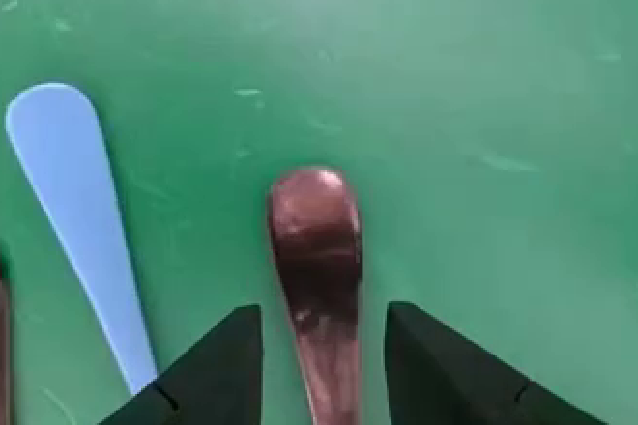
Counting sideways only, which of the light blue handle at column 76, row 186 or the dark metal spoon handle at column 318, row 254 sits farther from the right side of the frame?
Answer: the light blue handle
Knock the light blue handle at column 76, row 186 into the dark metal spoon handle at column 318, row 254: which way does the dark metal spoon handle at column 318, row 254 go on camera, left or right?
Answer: right
